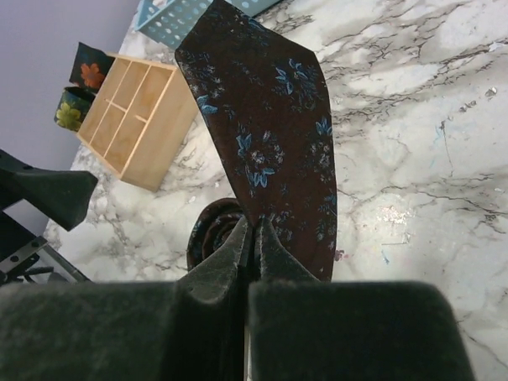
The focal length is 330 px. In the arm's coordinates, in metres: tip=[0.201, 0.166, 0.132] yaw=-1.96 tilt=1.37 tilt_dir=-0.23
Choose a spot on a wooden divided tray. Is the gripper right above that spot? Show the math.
Wooden divided tray: at (135, 127)
Going straight down, the gripper lands at: (370, 265)
Error right in the image ≈ -0.299 m
Error up in the image ≈ 0.230 m
Image right, in the arm's axes = (cos(yaw), sin(yaw)) = (cos(-1.96), sin(-1.96)) = (-0.379, -0.925)
Image up, in the arm's axes = (-sin(yaw), cos(yaw)) = (0.925, -0.379)
Move = error right × image right + error up × image up = -0.299 × (-0.379, -0.925) + 0.230 × (0.925, -0.379) = (0.326, 0.189) m
New position = tip + move = (0.201, 0.166) + (0.326, 0.189) = (0.527, 0.355) m
Distance to move = √(0.326² + 0.189²) = 0.377 m
Lined up (within 0.02 m)? 0.377 ≥ 0.02, so no
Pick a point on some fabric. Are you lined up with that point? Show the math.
Fabric: at (258, 86)
Going straight down, the gripper lands at: (370, 265)
Error right in the image ≈ 0.015 m, after correcting for the viewing angle (in raw pixels, the point is left of the landing spot)
Error up in the image ≈ 0.059 m
Image right, in the arm's axes = (cos(yaw), sin(yaw)) = (cos(-1.96), sin(-1.96)) = (-0.379, -0.925)
Image up, in the arm's axes = (-sin(yaw), cos(yaw)) = (0.925, -0.379)
Move = error right × image right + error up × image up = 0.015 × (-0.379, -0.925) + 0.059 × (0.925, -0.379) = (0.049, -0.036) m
New position = tip + move = (0.201, 0.166) + (0.049, -0.036) = (0.250, 0.130) m
Distance to move = √(0.049² + (-0.036)²) = 0.061 m
Lined up (within 0.02 m)? 0.061 ≥ 0.02, so no
